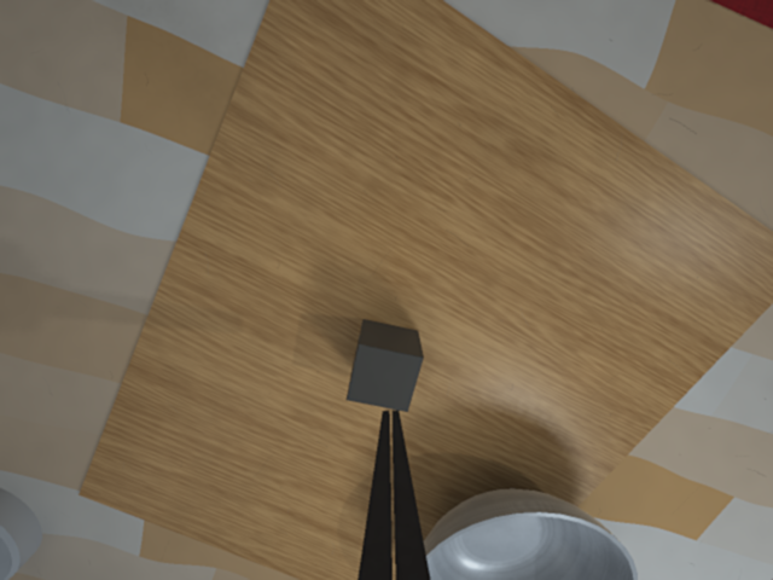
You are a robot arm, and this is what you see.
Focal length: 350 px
the bowl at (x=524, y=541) less than 100 millimetres from the end effector fingertips
Return JSON. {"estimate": false}
how far forward must the claw go to be level with the cube
Answer in mm. A rough figure will do. Return JSON. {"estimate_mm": 50}
Give the depth of the point at (x=245, y=97) relative to the camera. Answer in mm. A rough figure will do. Return JSON. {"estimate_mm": 191}
sideways + vertical offset from gripper axis to the cube
Answer in mm. A rough figure will do. Return JSON. Use signs: + is right and up. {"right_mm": -2, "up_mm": 0}
What planar nudge makes the fingers point straight at the point at (x=18, y=53) in mm? A rough figure will do. Return JSON. Use signs: + is right and up. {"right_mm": -197, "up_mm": 166}
